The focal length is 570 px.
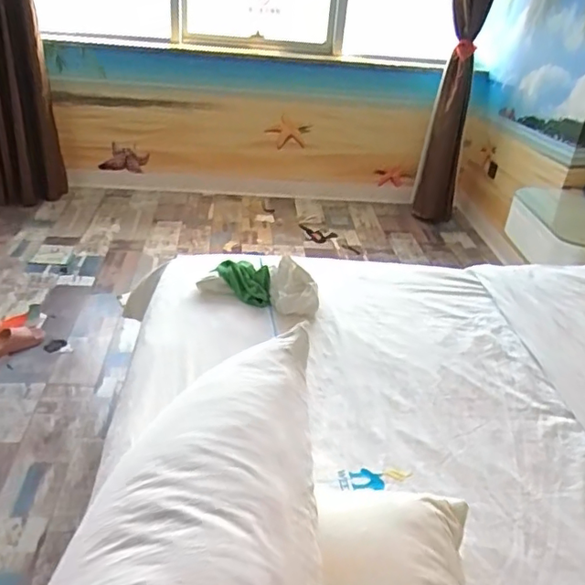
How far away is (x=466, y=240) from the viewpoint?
2731 mm

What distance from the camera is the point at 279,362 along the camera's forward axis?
2.636 feet

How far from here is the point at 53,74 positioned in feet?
8.381

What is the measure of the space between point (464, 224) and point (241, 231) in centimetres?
110.1

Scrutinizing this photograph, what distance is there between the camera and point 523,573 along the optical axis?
884 mm

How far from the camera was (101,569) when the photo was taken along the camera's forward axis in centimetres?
50.9

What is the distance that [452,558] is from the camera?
775 mm

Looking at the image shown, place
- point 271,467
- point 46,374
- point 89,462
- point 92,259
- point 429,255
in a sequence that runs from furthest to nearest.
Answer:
point 429,255, point 92,259, point 46,374, point 89,462, point 271,467

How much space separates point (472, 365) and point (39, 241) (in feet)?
6.492

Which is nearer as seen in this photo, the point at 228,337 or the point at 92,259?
the point at 228,337

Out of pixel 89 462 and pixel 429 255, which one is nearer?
pixel 89 462

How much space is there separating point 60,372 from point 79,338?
194 millimetres

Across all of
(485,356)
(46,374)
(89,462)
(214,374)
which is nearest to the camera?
(214,374)

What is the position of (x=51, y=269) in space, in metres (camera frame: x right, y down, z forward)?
(-0.983, -0.095, 2.308)

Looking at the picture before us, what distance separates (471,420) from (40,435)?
1192 millimetres

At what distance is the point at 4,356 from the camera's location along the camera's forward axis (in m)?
1.866

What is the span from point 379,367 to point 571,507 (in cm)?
45.5

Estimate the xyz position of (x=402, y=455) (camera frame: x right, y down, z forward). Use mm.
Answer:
(208, 308, 1068)

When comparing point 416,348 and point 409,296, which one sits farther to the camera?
point 409,296

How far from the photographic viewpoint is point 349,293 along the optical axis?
5.061 feet

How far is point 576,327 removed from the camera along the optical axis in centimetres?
139.7

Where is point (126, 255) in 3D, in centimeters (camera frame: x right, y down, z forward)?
(-72.7, -16.2, 247.8)

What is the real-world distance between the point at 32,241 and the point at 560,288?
6.945 ft
